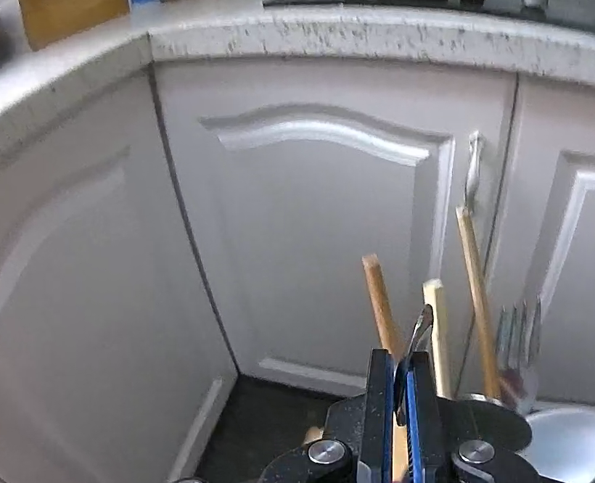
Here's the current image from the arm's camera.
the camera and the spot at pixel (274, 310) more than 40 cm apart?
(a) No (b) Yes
b
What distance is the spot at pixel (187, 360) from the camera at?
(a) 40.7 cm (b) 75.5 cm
b
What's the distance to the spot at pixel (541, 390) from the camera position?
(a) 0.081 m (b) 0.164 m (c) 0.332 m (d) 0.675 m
d
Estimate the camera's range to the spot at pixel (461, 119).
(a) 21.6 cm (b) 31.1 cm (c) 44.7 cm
c
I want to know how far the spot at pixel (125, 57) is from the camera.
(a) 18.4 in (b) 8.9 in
a
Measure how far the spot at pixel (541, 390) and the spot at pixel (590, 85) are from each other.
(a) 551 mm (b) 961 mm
a
